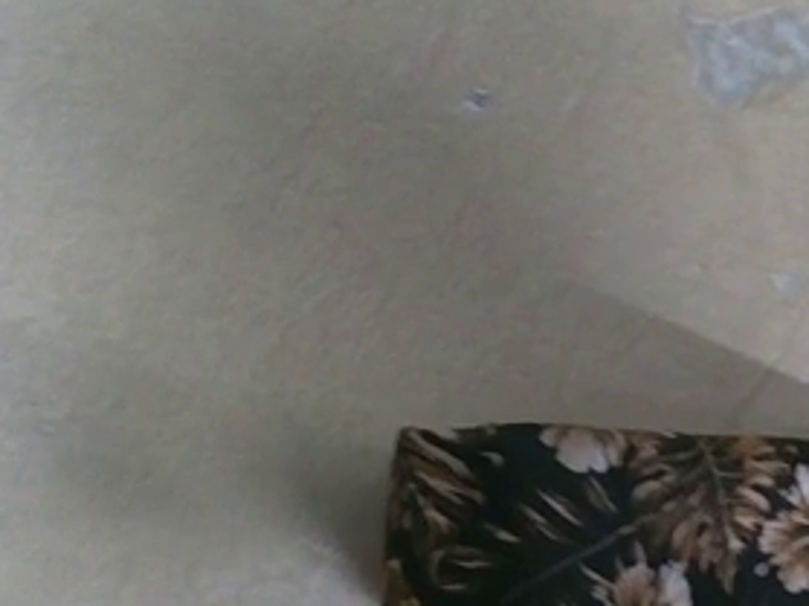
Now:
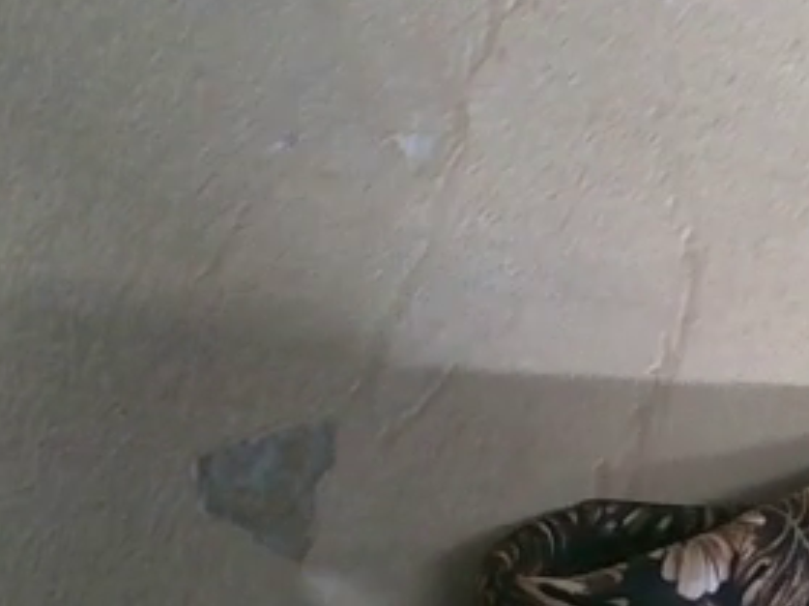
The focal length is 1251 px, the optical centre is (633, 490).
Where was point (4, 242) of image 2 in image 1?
[510, 304]
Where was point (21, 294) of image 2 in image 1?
[511, 340]
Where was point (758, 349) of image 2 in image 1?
out of view
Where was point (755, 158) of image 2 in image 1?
out of view
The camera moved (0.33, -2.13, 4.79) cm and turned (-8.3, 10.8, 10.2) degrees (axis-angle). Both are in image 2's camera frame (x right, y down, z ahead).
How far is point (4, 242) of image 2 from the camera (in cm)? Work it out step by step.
Same point in image 1: (510, 304)
Lens distortion: small
With the camera's turn undone = (510, 304) rotated by (8.3, -10.8, -10.2) degrees = (206, 151)
Parallax in x = 206 − 4 = 202 px
Pixels from centre = 206 − 633 = -427 px
Depth = (focal length × move right − pixels from centre × move ahead) / parallax = (1251 × 0.33 − (-427) × 4.79) / 202 = (412.83 − (-2045.33)) / 202 = 2458.16 / 202 = 12.2 cm
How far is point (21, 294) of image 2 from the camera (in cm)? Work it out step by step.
Same point in image 1: (511, 340)
Lens distortion: small
With the camera's turn undone = (511, 340) rotated by (8.3, -10.8, -10.2) degrees = (216, 190)
Parallax in x = 216 − 21 = 195 px
Pixels from centre = 216 − 633 = -417 px
Depth = (focal length × move right − pixels from centre × move ahead) / parallax = (1251 × 0.33 − (-417) × 4.79) / 195 = (412.83 − (-1997.43)) / 195 = 2410.26 / 195 = 12.4 cm
